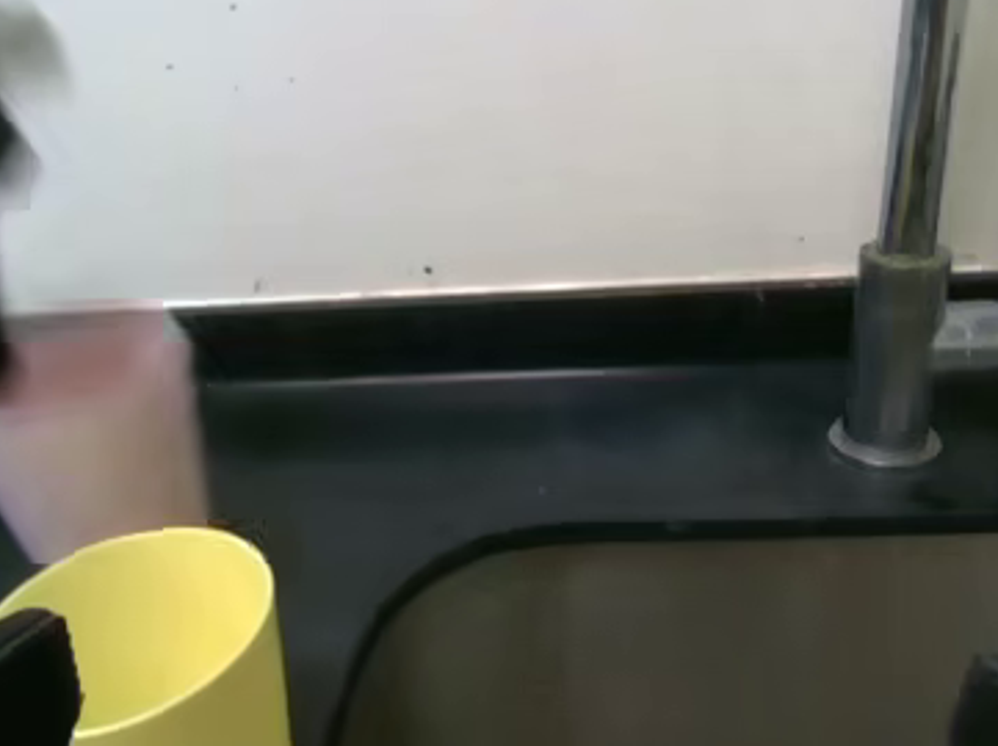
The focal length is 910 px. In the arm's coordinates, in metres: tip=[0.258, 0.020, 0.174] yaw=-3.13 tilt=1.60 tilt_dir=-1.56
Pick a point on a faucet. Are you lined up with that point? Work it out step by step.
Faucet: pixel (924, 335)
Where the gripper would land if it went straight down: below the image
Offset right in the image ~ 0.163 m
Offset up in the image ~ 0.290 m
Image right, in the arm's axes = (cos(yaw), sin(yaw)) = (cos(-3.13), sin(-3.13)) = (-1.000, -0.012)
Image up, in the arm's axes = (-sin(yaw), cos(yaw)) = (0.012, -1.000)
Move = offset right * image right + offset up * image up = 0.163 * (-1.000, -0.012) + 0.290 * (0.012, -1.000) = (-0.160, -0.292) m
New position = tip + move = (0.258, 0.020) + (-0.160, -0.292) = (0.098, -0.272) m
Distance to move = sqrt((-0.160)**2 + (-0.292)**2) = 0.333 m
Lined up (within 0.02 m)? 0.333 >= 0.02, so no
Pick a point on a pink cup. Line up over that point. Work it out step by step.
Pink cup: pixel (78, 440)
Where the gripper would land if it went straight down: below the image
Offset right in the image ~ -0.150 m
Offset up in the image ~ 0.172 m
Image right, in the arm's axes = (cos(yaw), sin(yaw)) = (cos(-3.13), sin(-3.13)) = (-1.000, -0.012)
Image up, in the arm's axes = (-sin(yaw), cos(yaw)) = (0.012, -1.000)
Move = offset right * image right + offset up * image up = -0.150 * (-1.000, -0.012) + 0.172 * (0.012, -1.000) = (0.152, -0.170) m
New position = tip + move = (0.258, 0.020) + (0.152, -0.170) = (0.410, -0.150) m
Distance to move = sqrt(0.152**2 + (-0.170)**2) = 0.228 m
Lined up to begin with (within 0.02 m)? 0.228 >= 0.02, so no
